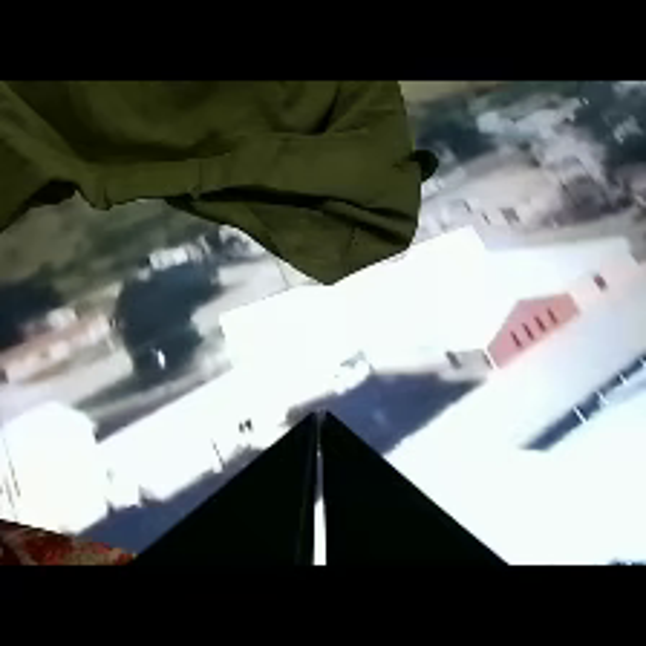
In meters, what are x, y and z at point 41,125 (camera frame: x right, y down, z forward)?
(-0.190, -0.153, 0.506)

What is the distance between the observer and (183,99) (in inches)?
21.25

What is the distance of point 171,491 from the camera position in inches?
18.24

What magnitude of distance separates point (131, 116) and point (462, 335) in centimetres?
30.1

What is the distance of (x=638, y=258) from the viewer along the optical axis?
0.528 metres

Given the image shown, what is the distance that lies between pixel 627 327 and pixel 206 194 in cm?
33.2

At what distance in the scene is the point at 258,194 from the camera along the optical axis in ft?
1.774

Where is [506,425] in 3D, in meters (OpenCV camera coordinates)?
(0.142, 0.063, 0.480)

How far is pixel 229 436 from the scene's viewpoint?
0.478 m

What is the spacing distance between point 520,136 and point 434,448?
0.272 metres

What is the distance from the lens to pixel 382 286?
0.522 m

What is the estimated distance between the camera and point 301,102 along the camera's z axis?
56.0cm

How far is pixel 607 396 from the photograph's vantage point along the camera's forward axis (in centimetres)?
48.8

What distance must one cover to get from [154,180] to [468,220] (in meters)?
0.249

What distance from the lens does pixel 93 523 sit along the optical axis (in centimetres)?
45.6

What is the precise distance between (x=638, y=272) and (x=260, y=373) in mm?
295

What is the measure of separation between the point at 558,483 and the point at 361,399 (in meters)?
0.142

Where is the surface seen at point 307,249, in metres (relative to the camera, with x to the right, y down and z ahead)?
(0.004, -0.065, 0.535)
